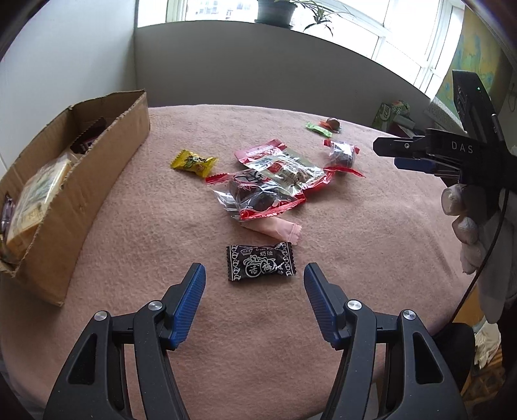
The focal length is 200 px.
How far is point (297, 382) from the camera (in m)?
0.095
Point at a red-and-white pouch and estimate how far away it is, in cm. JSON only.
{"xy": [278, 162], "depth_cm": 21.0}
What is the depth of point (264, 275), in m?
0.141
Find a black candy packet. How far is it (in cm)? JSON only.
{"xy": [261, 262], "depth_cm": 13.8}
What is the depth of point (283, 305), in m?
0.129
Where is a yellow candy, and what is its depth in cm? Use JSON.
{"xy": [193, 162], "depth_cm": 19.5}
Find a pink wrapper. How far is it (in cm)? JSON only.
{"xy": [275, 230], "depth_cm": 16.1}
